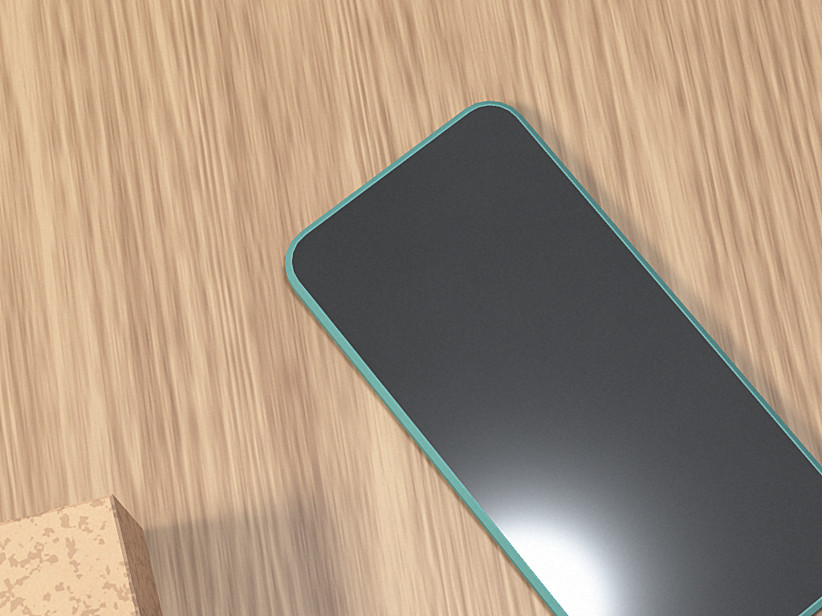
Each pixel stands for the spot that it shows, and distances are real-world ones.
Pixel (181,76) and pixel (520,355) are 12.3 cm apart.
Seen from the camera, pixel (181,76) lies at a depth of 56.9 cm.
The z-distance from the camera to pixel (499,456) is 53.3 cm.
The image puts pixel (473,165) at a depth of 55.3 cm.
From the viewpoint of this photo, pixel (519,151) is 55.4 cm away.
